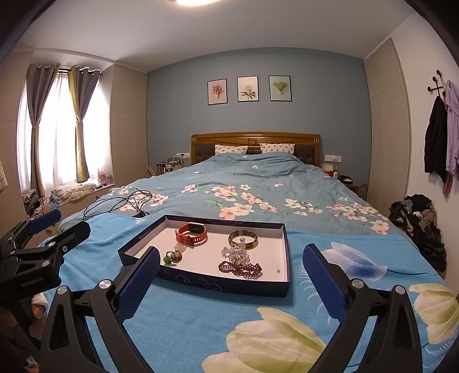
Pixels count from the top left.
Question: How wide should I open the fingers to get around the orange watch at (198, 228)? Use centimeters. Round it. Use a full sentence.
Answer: The orange watch at (198, 228) has a width of 7 cm.

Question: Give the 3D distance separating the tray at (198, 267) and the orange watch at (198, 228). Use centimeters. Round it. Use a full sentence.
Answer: The direct distance between the tray at (198, 267) and the orange watch at (198, 228) works out to 12 cm.

